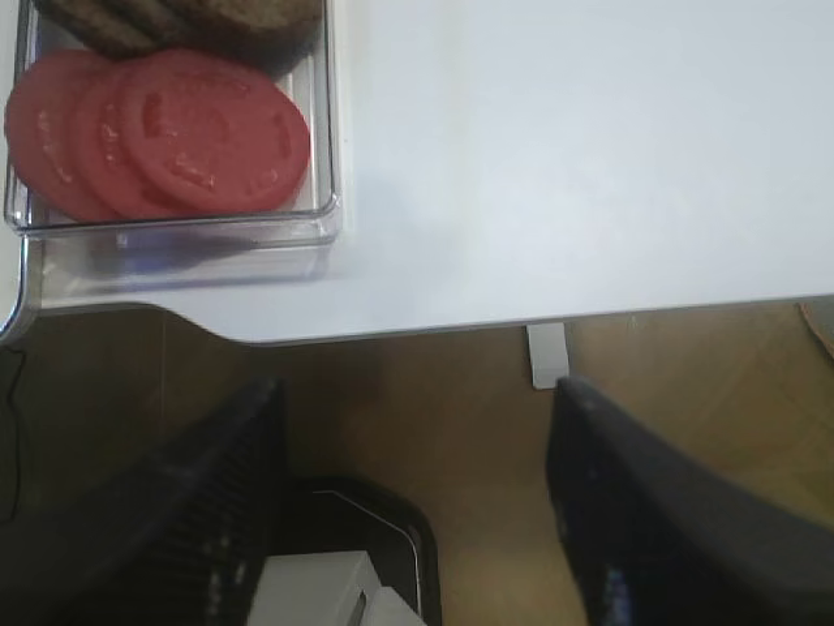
Relative move from jaws to the red tomato slice at <213, 133>? Report lengths in cm. Answer in a sentence. The end effector reaches the red tomato slice at <213, 133> with its fingertips after moving 8.9 cm left, 3.0 cm up and 18.0 cm forward.
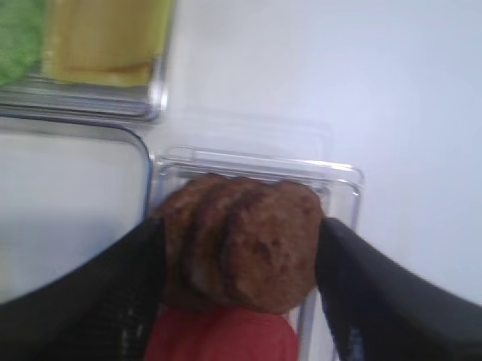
Relative move from jaws to the brown patty at <269, 244>? Report lengths in cm. Answer in a sentence. The end effector reaches the brown patty at <269, 244> with its fingertips after moving 1.8 cm right, 6.1 cm down and 9.3 cm forward.
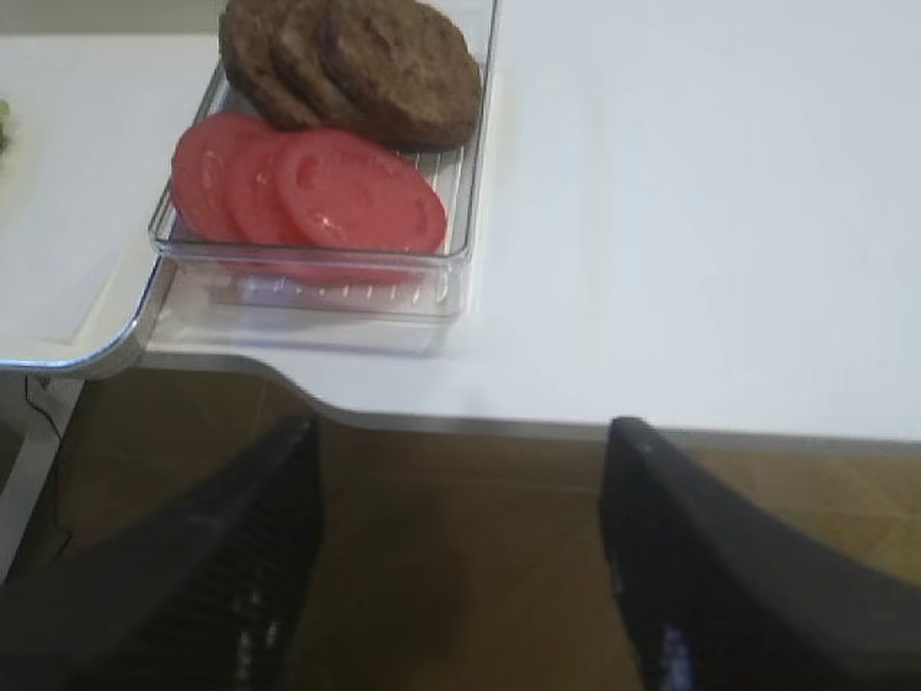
Relative move from jaws to the red tomato slice at <209, 144>? Report lengths in cm. Answer in a sentence. The end effector reaches the red tomato slice at <209, 144> with its fingertips after moving 10.9 cm left, 2.7 cm up and 21.0 cm forward.
